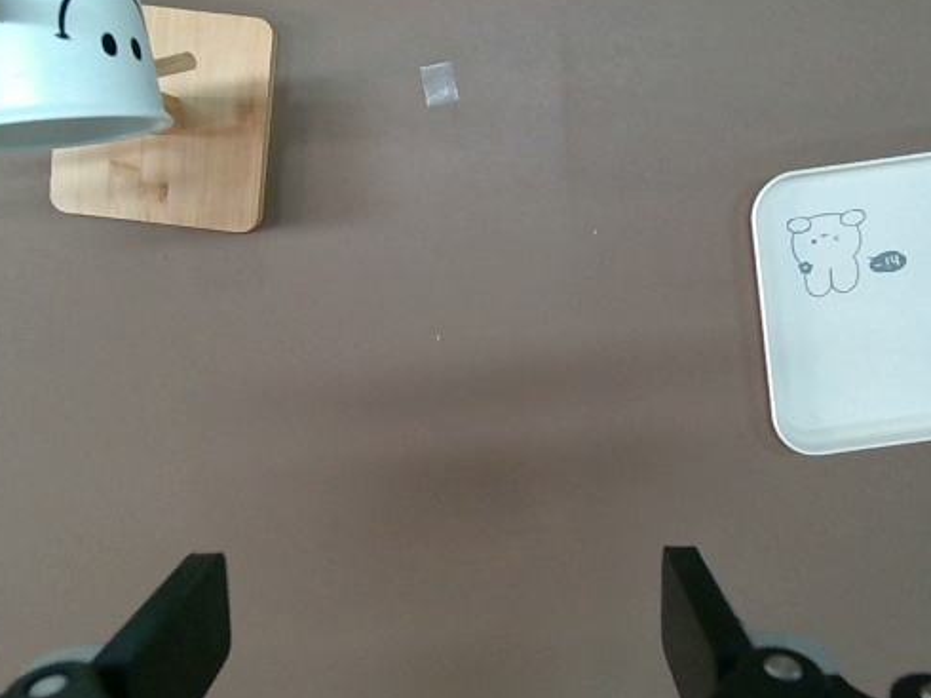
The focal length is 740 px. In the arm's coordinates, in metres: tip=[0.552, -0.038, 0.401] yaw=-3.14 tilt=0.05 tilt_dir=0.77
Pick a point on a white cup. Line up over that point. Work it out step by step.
White cup: pixel (27, 27)
Spot straight below the gripper: (500, 305)
Error right in the picture: about -0.171 m
Error up in the picture: about 0.150 m
Picture right, in the arm's axes = (cos(yaw), sin(yaw)) = (cos(-3.14), sin(-3.14)) = (-1.000, -0.002)
Picture up, in the arm's axes = (-sin(yaw), cos(yaw)) = (0.002, -1.000)
Move = error right * picture right + error up * picture up = -0.171 * (-1.000, -0.002) + 0.150 * (0.002, -1.000) = (0.171, -0.150) m
Target = tip + move = (0.552, -0.038) + (0.171, -0.150) = (0.723, -0.188) m
Length of the move = sqrt(0.171^2 + (-0.150)^2) = 0.227 m
Already lined up (within 0.02 m)? 0.227 >= 0.02, so no
